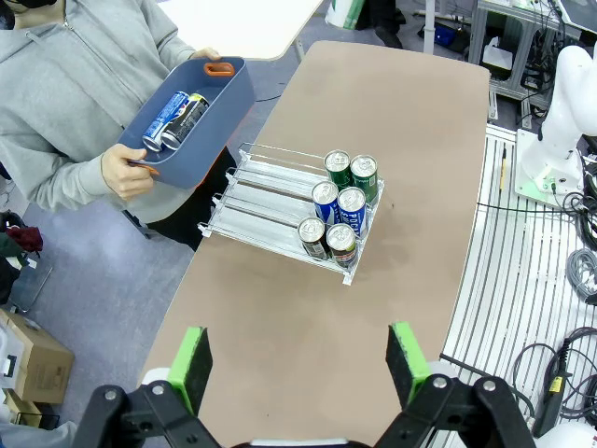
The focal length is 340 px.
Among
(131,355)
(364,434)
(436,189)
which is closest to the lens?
(364,434)

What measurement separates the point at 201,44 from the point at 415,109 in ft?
3.036

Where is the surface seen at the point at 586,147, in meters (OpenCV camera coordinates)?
(1.683, -0.463, 1.418)

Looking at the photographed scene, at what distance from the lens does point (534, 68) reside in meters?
1.586

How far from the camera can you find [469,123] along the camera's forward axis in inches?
30.96

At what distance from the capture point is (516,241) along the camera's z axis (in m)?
0.765

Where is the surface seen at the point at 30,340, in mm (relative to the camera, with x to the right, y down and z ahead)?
(-1546, 650, 1398)

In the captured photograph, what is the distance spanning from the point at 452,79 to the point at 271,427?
1017 millimetres

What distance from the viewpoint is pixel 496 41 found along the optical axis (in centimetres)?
165.9

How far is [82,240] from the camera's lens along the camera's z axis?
2.069m

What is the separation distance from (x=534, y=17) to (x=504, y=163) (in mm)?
1112

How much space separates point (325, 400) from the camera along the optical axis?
59.5 centimetres

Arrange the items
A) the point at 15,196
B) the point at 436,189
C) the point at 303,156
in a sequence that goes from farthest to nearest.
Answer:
the point at 15,196, the point at 303,156, the point at 436,189

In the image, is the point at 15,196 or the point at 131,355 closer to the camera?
the point at 131,355

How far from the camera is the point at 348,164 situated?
638mm

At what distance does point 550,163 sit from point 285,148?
0.732 metres

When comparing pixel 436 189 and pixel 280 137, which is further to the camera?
pixel 280 137

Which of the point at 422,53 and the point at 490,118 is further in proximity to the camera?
the point at 490,118

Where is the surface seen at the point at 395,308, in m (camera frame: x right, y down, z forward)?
(0.191, 0.164, 0.644)

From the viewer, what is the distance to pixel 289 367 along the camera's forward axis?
637 mm

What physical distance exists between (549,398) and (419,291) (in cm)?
44.3

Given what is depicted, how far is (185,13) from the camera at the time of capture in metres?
1.400

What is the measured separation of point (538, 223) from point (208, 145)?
0.858 meters
